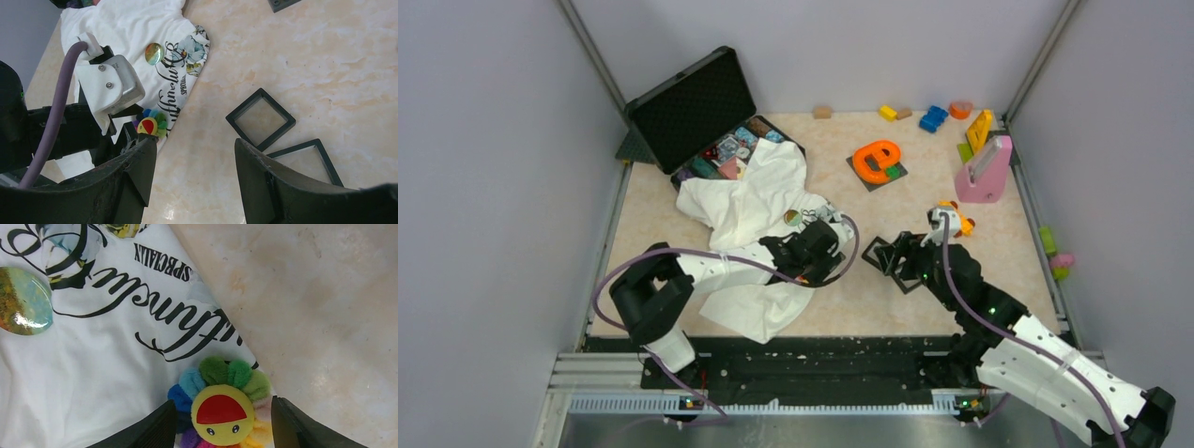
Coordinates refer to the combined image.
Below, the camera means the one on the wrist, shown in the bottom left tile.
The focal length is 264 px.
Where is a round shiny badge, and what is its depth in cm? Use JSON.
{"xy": [15, 300], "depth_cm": 16.6}
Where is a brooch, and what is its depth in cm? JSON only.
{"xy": [222, 410], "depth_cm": 16.0}
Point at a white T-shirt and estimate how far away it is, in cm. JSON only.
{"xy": [55, 376], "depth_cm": 18.0}
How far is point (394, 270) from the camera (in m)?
0.147
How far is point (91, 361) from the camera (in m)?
0.173
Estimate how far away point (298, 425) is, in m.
0.108
